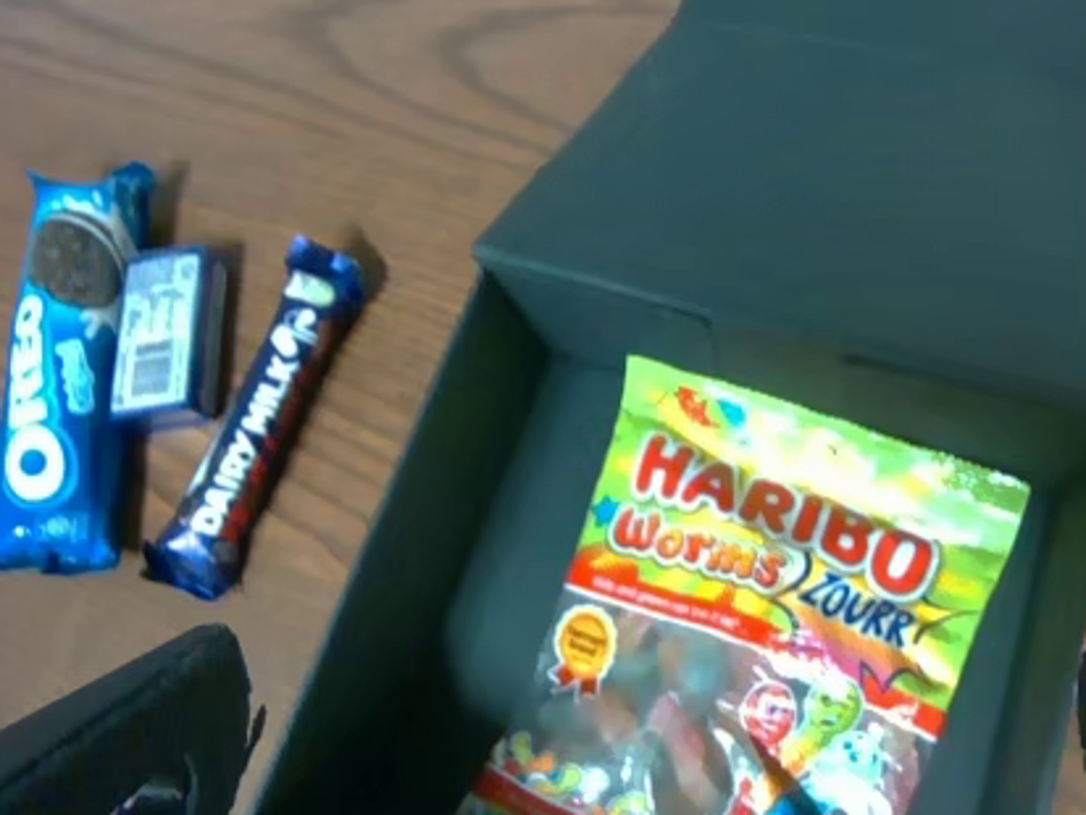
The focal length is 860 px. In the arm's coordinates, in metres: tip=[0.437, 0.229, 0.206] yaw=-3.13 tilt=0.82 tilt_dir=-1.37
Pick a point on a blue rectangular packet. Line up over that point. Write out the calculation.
Blue rectangular packet: at (59, 456)
Going straight down, the gripper lands at: (770, 702)
Error right in the picture ≈ -0.276 m
Error up in the picture ≈ 0.090 m
Picture right, in the arm's axes = (cos(yaw), sin(yaw)) = (cos(-3.13), sin(-3.13)) = (-1.000, -0.012)
Picture up, in the arm's axes = (-sin(yaw), cos(yaw)) = (0.012, -1.000)
Move = error right × picture right + error up × picture up = -0.276 × (-1.000, -0.012) + 0.090 × (0.012, -1.000) = (0.277, -0.087) m
Goal = tip + move = (0.437, 0.229) + (0.277, -0.087) = (0.714, 0.142) m
Length of the move = √(0.277² + (-0.087)²) = 0.290 m
Lined up already (within 0.02 m)? 0.290 ≥ 0.02, so no
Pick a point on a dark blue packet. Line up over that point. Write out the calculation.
Dark blue packet: at (198, 553)
Going straight down, the gripper lands at: (770, 702)
Error right in the picture ≈ -0.213 m
Error up in the picture ≈ 0.051 m
Picture right, in the arm's axes = (cos(yaw), sin(yaw)) = (cos(-3.13), sin(-3.13)) = (-1.000, -0.012)
Picture up, in the arm's axes = (-sin(yaw), cos(yaw)) = (0.012, -1.000)
Move = error right × picture right + error up × picture up = -0.213 × (-1.000, -0.012) + 0.051 × (0.012, -1.000) = (0.214, -0.048) m
Goal = tip + move = (0.437, 0.229) + (0.214, -0.048) = (0.651, 0.181) m
Length of the move = √(0.214² + (-0.048)²) = 0.219 m
Lined up already (within 0.02 m)? 0.219 ≥ 0.02, so no
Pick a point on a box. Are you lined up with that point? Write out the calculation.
Box: at (829, 222)
Going straight down, the gripper lands at: (770, 702)
Error right in the picture ≈ 0.029 m
Error up in the picture ≈ 0.148 m
Picture right, in the arm's axes = (cos(yaw), sin(yaw)) = (cos(-3.13), sin(-3.13)) = (-1.000, -0.012)
Picture up, in the arm's axes = (-sin(yaw), cos(yaw)) = (0.012, -1.000)
Move = error right × picture right + error up × picture up = 0.029 × (-1.000, -0.012) + 0.148 × (0.012, -1.000) = (-0.027, -0.148) m
Goal = tip + move = (0.437, 0.229) + (-0.027, -0.148) = (0.410, 0.081) m
Length of the move = √((-0.027)² + (-0.148)²) = 0.150 m
Lined up (within 0.02 m)? 0.150 ≥ 0.02, so no
